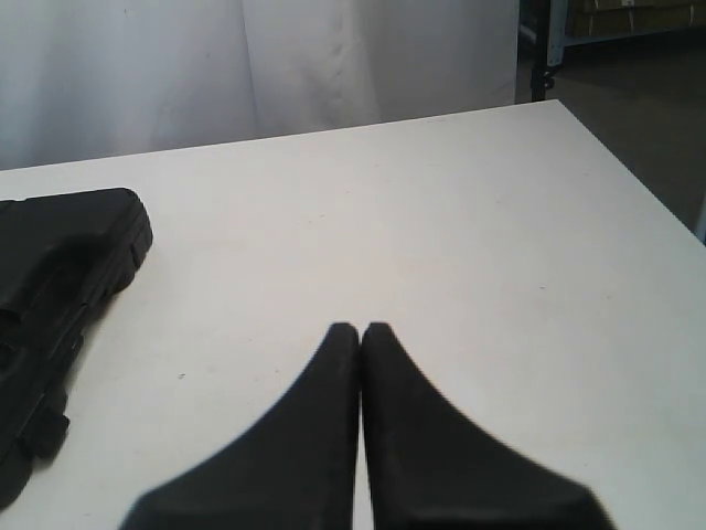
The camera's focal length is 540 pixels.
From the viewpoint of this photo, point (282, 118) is 79.6 centimetres away.
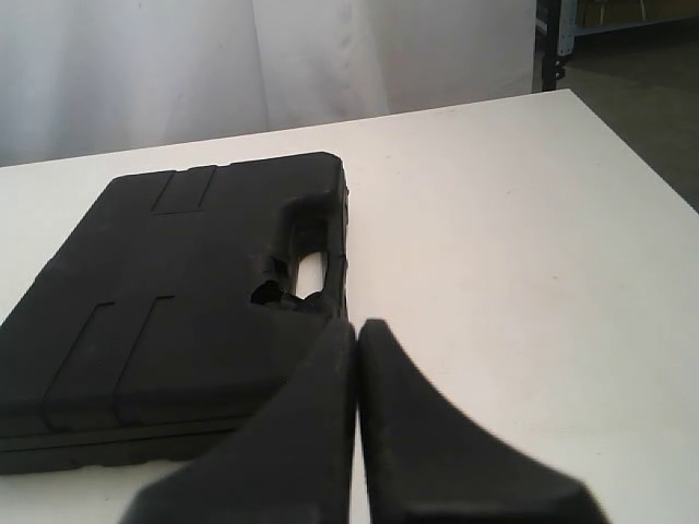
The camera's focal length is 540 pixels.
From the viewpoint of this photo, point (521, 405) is 30.6 centimetres away.
